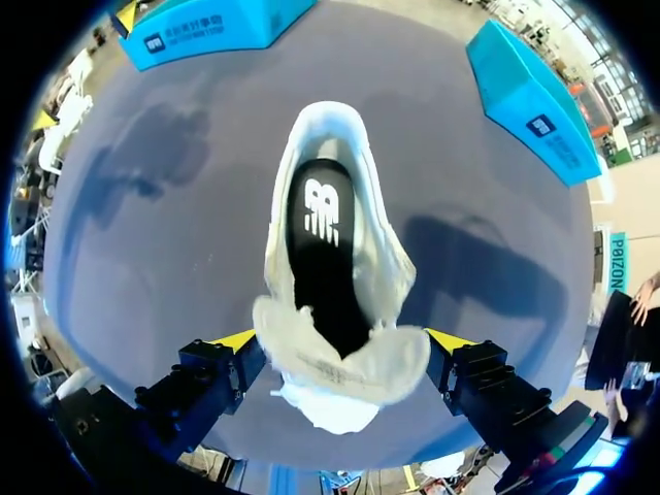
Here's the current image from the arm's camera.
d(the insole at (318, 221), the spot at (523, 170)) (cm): 40.3
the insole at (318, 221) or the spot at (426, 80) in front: insole at (318, 221)
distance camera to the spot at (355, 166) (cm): 14.9
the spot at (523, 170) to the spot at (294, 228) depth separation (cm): 10.9
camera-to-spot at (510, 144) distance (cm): 28.8
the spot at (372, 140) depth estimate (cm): 23.8
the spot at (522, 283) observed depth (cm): 26.9
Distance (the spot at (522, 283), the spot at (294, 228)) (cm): 35.6
